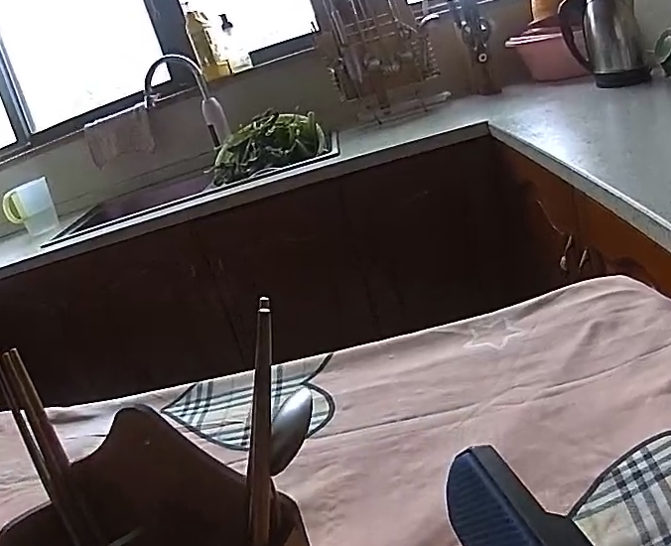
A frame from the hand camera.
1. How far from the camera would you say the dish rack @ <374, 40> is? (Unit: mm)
1613 mm.
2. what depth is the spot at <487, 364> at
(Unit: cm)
55.0 cm.
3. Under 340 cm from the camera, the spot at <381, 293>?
Yes.
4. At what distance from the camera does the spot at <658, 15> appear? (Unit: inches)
49.9 in.
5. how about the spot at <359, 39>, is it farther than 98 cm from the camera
Yes.
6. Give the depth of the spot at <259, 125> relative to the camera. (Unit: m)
1.611 m.
